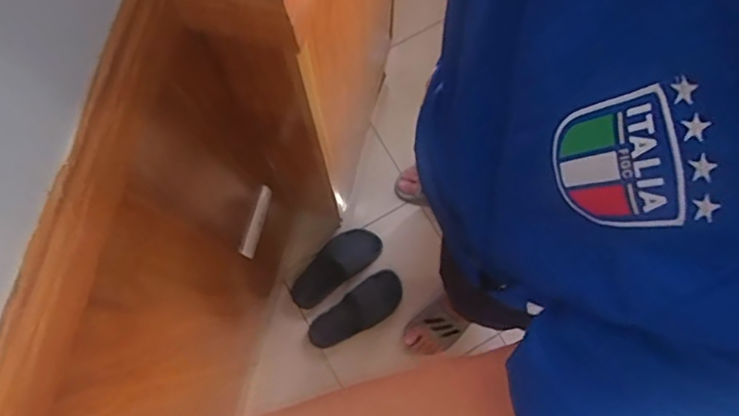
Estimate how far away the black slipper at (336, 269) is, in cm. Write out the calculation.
Edge pixels: (292, 299), (377, 235)
True size across the view ≈ 26.0 cm
Size in pixels = sqrt((377 - 292)^2 + (299 - 235)^2) = 106 px
Focal length ≈ 590 px
Depth = focal length * true size / size in pixels = 590 * 26.0 / 106 = 144.7 cm
